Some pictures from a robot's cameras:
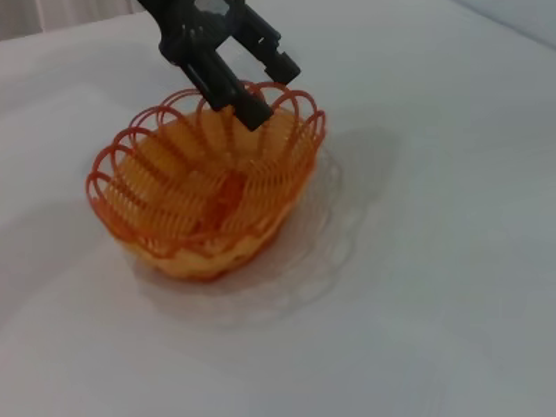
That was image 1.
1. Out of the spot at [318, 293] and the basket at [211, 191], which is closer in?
spot at [318, 293]
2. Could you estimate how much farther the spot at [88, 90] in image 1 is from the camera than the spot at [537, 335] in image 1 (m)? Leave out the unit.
0.283
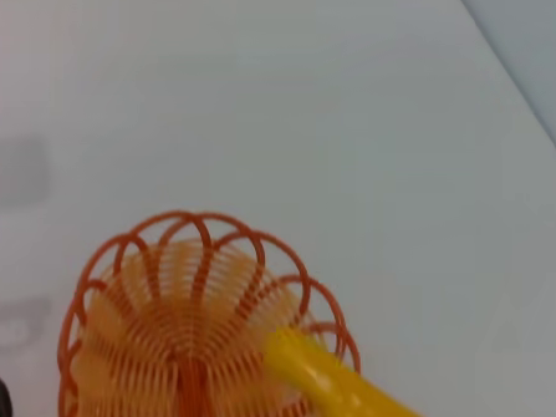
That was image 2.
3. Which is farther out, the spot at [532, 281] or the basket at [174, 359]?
spot at [532, 281]
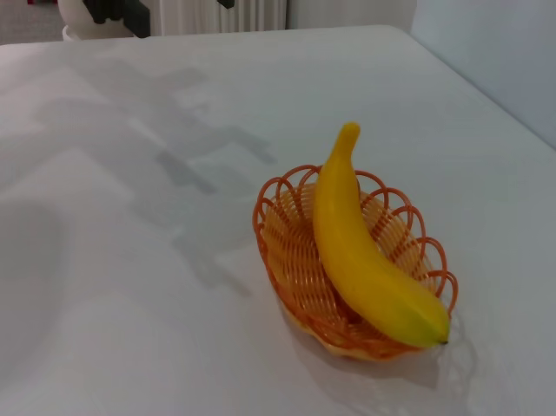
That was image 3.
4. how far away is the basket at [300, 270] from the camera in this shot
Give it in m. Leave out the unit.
0.375
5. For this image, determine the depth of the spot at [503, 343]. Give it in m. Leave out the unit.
0.353
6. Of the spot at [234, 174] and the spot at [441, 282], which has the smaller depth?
spot at [441, 282]
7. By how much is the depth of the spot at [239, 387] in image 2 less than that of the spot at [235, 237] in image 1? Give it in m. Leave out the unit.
0.101
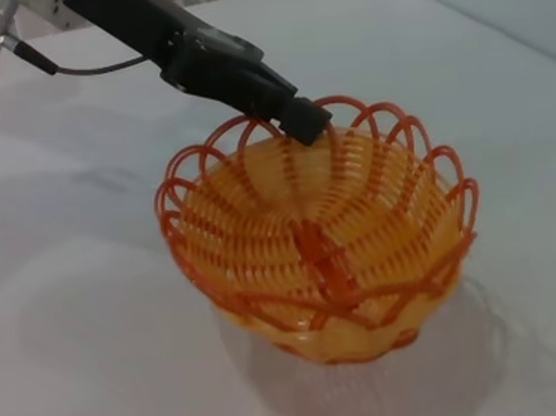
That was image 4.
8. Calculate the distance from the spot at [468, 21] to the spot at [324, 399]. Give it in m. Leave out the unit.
0.457
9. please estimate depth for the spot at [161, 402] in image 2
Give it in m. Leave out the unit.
0.315
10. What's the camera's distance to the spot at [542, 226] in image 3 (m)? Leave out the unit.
0.453
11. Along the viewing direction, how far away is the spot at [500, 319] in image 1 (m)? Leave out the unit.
0.402
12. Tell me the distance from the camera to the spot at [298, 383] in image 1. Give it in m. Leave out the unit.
0.379
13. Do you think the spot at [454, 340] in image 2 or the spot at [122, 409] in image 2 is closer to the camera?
spot at [122, 409] in image 2
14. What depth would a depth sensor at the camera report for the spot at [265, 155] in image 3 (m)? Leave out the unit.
0.512
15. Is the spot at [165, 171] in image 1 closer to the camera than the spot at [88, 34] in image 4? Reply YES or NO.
YES
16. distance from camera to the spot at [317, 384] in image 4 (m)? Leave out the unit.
0.397
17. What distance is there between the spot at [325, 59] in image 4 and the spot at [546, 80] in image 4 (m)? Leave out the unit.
0.173
